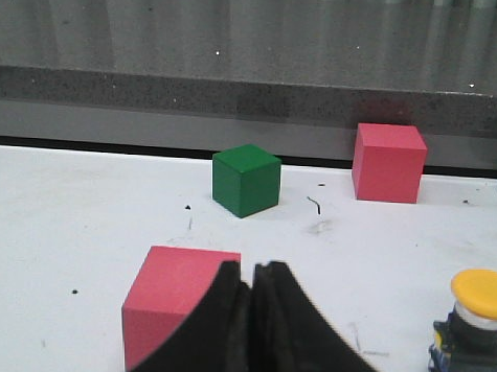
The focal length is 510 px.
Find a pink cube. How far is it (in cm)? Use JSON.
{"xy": [389, 152], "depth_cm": 49.8}
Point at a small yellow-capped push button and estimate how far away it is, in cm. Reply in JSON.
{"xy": [490, 294], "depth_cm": 28.3}
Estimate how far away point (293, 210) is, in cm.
50.3
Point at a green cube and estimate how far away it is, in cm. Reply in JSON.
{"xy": [245, 172], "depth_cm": 46.6}
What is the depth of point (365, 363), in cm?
7.6
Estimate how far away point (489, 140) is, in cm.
56.1
